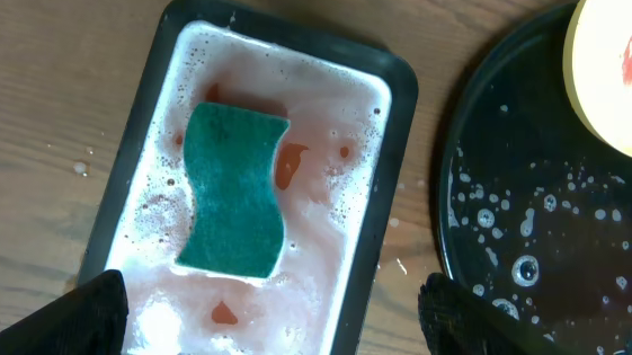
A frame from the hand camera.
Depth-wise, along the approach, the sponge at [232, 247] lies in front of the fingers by 139 millimetres.
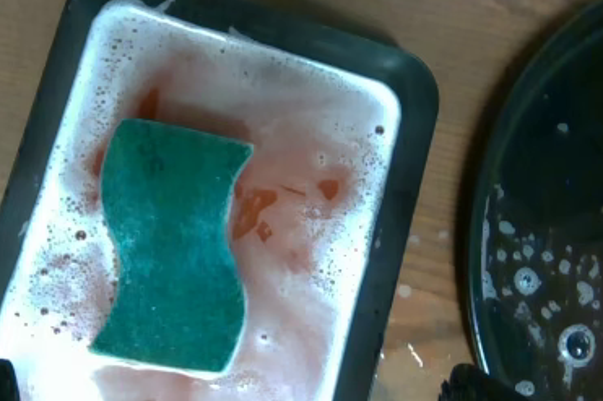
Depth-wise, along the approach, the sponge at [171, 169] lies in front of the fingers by 182 millimetres.
